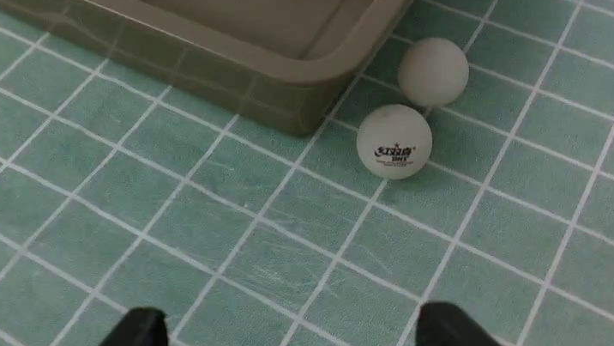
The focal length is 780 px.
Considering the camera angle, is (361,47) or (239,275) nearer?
(361,47)

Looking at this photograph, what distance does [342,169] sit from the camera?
1.308 feet

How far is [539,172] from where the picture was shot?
1.295ft

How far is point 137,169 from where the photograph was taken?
402 millimetres

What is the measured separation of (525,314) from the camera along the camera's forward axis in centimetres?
35.6

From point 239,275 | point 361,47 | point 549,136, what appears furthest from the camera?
point 549,136

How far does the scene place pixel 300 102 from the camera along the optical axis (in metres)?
0.355

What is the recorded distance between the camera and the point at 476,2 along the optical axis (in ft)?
1.498

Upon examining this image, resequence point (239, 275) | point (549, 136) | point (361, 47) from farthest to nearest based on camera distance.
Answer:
point (549, 136)
point (239, 275)
point (361, 47)

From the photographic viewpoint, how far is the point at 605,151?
1.314ft

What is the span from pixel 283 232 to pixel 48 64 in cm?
17.5

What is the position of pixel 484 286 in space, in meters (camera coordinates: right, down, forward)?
(0.082, 0.052, 0.364)

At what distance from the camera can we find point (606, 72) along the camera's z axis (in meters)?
0.427

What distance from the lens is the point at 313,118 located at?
1.260 ft

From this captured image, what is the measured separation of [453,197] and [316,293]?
8.4cm

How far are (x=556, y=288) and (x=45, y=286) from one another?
0.784ft

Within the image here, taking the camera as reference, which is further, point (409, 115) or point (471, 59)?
point (471, 59)

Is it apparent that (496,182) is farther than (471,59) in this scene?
No

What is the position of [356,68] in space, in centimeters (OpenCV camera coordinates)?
(2.0, -4.4, 32.4)

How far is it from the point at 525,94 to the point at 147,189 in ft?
0.673

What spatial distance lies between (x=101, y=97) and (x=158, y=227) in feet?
0.296

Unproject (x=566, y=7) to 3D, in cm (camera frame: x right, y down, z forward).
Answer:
(14.7, -9.4, 45.2)

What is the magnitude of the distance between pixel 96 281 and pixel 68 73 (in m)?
0.132
